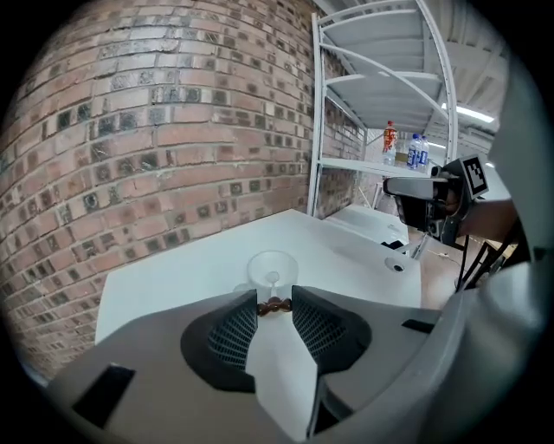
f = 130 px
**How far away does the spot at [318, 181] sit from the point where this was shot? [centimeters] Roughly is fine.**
The depth of the spot at [318, 181] is 68 centimeters.

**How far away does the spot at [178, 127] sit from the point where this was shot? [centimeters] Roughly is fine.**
The depth of the spot at [178, 127] is 26 centimeters.

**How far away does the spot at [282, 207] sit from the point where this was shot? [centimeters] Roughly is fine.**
The depth of the spot at [282, 207] is 65 centimeters.

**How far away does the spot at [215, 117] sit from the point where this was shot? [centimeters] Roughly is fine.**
The depth of the spot at [215, 117] is 32 centimeters.

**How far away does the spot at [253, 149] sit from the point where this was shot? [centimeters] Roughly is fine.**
The depth of the spot at [253, 149] is 44 centimeters.

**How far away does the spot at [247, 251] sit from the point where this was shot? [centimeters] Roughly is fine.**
The depth of the spot at [247, 251] is 37 centimeters.

